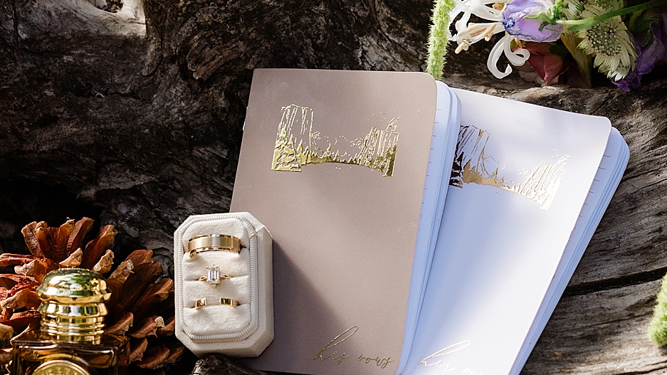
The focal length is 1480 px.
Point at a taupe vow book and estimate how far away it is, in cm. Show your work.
Position in the image: (345, 210)
Endpoints: (342, 373), (352, 71)
Span in pixels = √((352 − 342)² + (373 − 71)²) = 302 px
Real span ≈ 14.1 cm
Depth = focal length × real span ÷ span in pixels = 1480 × 14.1 ÷ 302 = 69.1 cm
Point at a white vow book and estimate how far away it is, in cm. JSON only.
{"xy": [511, 238], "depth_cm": 68.0}
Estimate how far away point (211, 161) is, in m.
0.75
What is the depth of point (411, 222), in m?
0.68
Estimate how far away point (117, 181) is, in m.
0.75
